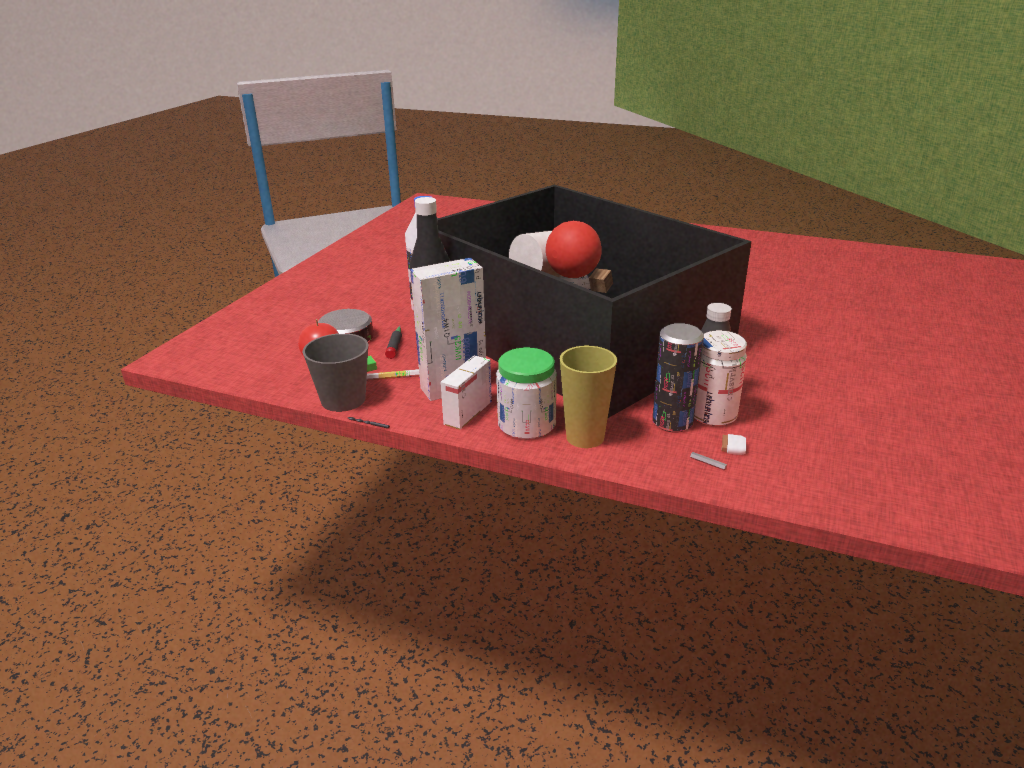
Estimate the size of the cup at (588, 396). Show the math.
Actual span: about 12.6 cm
Edges: (588, 346), (588, 447)
Span in pixels = 447 - 346 = 101 px
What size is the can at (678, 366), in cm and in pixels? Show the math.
Actual span: about 13.9 cm
Edges: (671, 431), (683, 324)
Span in pixels = sqrt((683 - 671)^2 + (431 - 324)^2) = 108 px
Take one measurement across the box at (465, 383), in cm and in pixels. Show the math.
Actual span: about 7.9 cm
Edges: (465, 362), (467, 422)
Span in pixels = sqrt((467 - 465)^2 + (422 - 362)^2) = 60 px
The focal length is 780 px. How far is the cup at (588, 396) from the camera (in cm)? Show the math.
Depth = focal length * actual span / span in pixels = 780 * 12.6 / 101 = 97.3 cm
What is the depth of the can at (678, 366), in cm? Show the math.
Depth = focal length * actual span / span in pixels = 780 * 13.9 / 108 = 100.4 cm
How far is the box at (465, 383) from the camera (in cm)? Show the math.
Depth = focal length * actual span / span in pixels = 780 * 7.9 / 60 = 102.7 cm
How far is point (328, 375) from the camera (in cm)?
102.4
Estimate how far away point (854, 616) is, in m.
1.564
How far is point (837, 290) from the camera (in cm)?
138.4
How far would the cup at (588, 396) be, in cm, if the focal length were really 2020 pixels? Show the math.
Depth = focal length * actual span / span in pixels = 2020 * 12.6 / 101 = 252.0 cm
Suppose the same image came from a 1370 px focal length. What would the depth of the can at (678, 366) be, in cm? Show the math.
Depth = focal length * actual span / span in pixels = 1370 * 13.9 / 108 = 176.3 cm
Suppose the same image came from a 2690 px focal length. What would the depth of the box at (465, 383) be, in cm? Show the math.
Depth = focal length * actual span / span in pixels = 2690 * 7.9 / 60 = 354.2 cm
